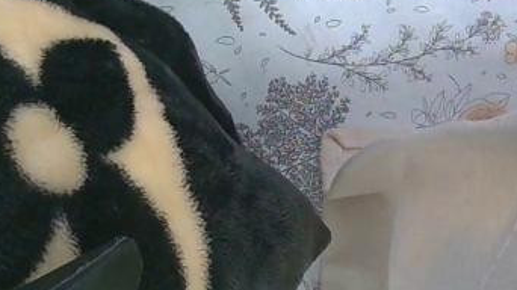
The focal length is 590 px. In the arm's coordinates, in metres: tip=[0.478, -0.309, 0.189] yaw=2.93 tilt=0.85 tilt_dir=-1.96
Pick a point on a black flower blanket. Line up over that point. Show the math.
Black flower blanket: pixel (2, 111)
Going straight down, the gripper lands at: (265, 225)
Gap right in the picture ≈ -0.070 m
Gap up in the picture ≈ 0.035 m
Picture right, in the arm's axes = (cos(yaw), sin(yaw)) = (cos(2.93), sin(2.93)) = (-0.978, 0.210)
Picture up, in the arm's axes = (-sin(yaw), cos(yaw)) = (-0.210, -0.978)
Move = gap right × picture right + gap up × picture up = -0.070 × (-0.978, 0.210) + 0.035 × (-0.210, -0.978) = (0.061, -0.049) m
Target = tip + move = (0.478, -0.309) + (0.061, -0.049) = (0.539, -0.358) m
Distance to move = √(0.061² + (-0.049)²) = 0.078 m
Already lined up (within 0.02 m)? 0.078 ≥ 0.02, so no
